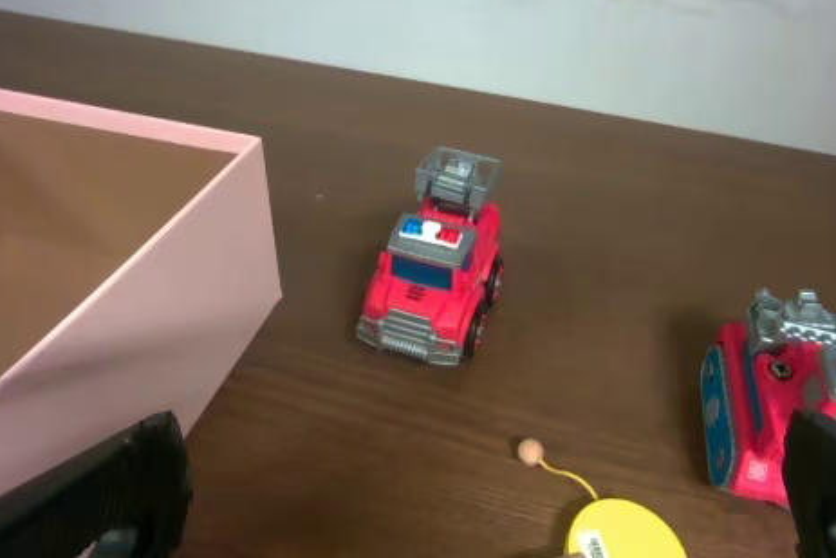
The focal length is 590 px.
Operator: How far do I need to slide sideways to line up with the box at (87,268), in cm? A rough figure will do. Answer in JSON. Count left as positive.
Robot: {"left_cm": 23}
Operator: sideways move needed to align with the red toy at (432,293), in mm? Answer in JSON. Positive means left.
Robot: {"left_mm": 20}
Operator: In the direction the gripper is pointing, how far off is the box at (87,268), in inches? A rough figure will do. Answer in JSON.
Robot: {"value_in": 9}
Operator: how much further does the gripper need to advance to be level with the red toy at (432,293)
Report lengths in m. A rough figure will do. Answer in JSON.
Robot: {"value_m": 0.18}
